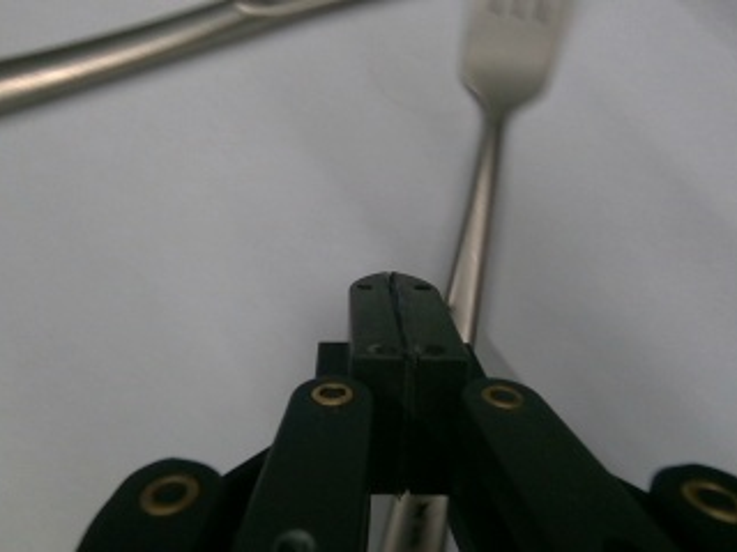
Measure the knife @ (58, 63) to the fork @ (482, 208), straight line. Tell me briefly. Just about 11 cm.
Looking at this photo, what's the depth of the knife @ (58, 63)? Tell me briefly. Approximately 12 cm.
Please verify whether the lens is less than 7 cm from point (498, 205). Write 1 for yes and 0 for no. 0
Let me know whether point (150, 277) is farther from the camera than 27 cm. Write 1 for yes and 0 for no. 0
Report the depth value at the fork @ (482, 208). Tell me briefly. 12 cm from the camera.
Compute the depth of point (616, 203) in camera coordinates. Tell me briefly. Depth: 12 cm.
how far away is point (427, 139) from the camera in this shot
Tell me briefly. Maybe 13 cm.
